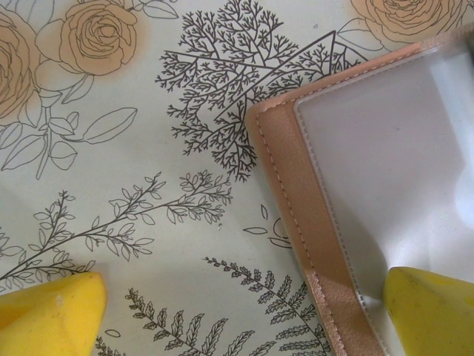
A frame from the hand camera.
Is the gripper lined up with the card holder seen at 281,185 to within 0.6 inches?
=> nope
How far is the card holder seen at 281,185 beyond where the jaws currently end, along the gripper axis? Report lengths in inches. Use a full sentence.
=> In the pointing direction, the distance still to close between the jaws and the card holder seen at 281,185 is 0.5 inches.
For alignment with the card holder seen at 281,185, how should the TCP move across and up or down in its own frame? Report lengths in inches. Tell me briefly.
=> Go 0.5 inches right and 1.1 inches up.
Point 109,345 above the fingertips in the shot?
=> Nope.
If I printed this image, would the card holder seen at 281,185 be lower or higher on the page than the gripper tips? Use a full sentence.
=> In the image, the card holder seen at 281,185 appears higher than the gripper tips.
